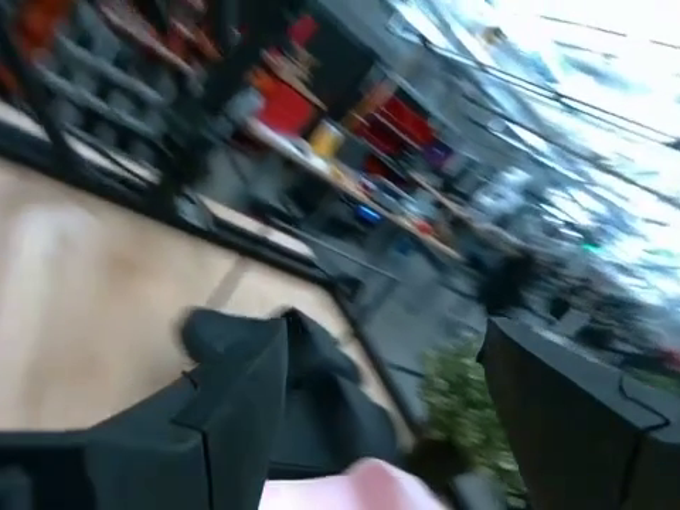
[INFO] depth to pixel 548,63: 4.36 m
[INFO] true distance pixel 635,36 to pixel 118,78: 4.07 m
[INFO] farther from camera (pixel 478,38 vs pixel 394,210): Pixel 478,38
